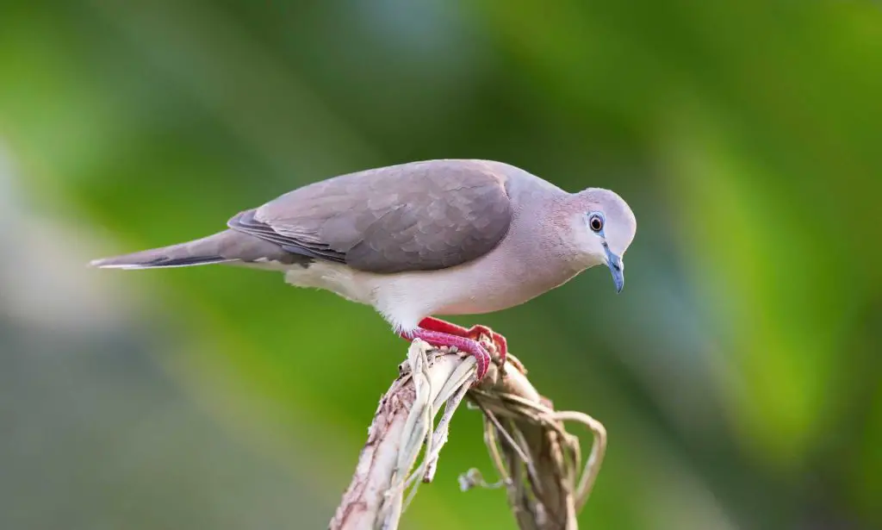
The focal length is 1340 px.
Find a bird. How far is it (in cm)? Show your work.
Position in the image: (420, 242)
Edges: (95, 260), (632, 238)
Size in pixels = √((632 − 95)² + (260 − 238)²) = 537 px
Real size ≈ 26.0 cm
Depth = focal length × real size ÷ size in pixels = 1340 × 26.0 ÷ 537 = 64.9 cm
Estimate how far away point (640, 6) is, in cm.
78.9
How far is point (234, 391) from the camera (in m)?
0.822
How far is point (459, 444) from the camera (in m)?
0.779
